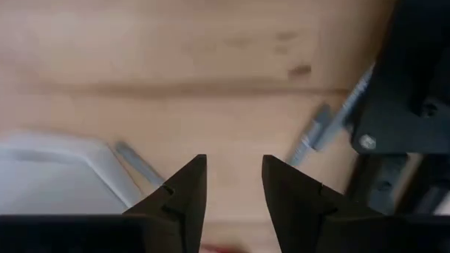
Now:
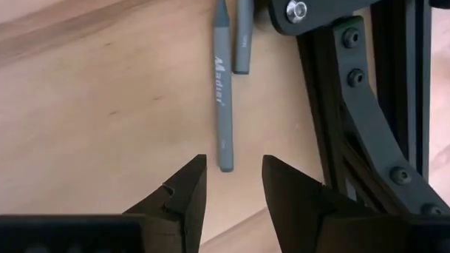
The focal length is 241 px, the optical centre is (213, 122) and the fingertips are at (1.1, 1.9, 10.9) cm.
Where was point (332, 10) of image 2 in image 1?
[391, 148]
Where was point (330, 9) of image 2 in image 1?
[390, 147]
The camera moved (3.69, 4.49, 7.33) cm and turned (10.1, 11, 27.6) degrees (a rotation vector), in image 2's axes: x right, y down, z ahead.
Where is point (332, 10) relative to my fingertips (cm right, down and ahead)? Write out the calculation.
Same point in image 1: (391, 148)
Lens distortion: small
Without the rotation = (391, 148) rotated by (-10.1, -11, -27.6) degrees = (332, 118)
Disparity in y = 118 - 10 = 108 px
Pixels from centre = 118 - 122 = -4 px
Depth = (focal length * move down - pixels from centre * move ahead) / disparity = (241 * 4.49 - (-4) * 7.33) / 108 = (1082.09 - (-29.32)) / 108 = 1111.41 / 108 = 10.3 cm
Right of the camera = (x - centre x) * depth / focal length = (332 - 213) * 10.3 / 241 = 5.1 cm
Down from the camera = (y - centre y) * depth / focal length = (10 - 122) * 10.3 / 241 = -4.8 cm
From the fingertips = (right, down, depth) - fingertips = (5.1, -4.8, 10.3) - (1.1, 1.9, 10.9) = (4.0, -6.7, -0.6) cm
Between the fingers? no
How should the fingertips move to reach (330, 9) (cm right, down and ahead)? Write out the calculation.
Same point in image 1: (390, 147)
Lens distortion: small
Without the rotation = (390, 147) rotated by (-10.1, -11, -27.6) degrees = (331, 117)
Disparity in y = 117 - 9 = 108 px
Pixels from centre = 117 - 122 = -5 px
Depth = (focal length * move down - pixels from centre * move ahead) / disparity = (241 * 4.49 - (-5) * 7.33) / 108 = (1082.09 - (-36.65)) / 108 = 1118.74 / 108 = 10.4 cm
Right of the camera = (x - centre x) * depth / focal length = (330 - 213) * 10.4 / 241 = 5.0 cm
Down from the camera = (y - centre y) * depth / focal length = (9 - 122) * 10.4 / 241 = -4.9 cm
From the fingertips = (right, down, depth) - fingertips = (5.0, -4.9, 10.4) - (1.1, 1.9, 10.9) = (3.9, -6.8, -0.5) cm
Between the fingers? no
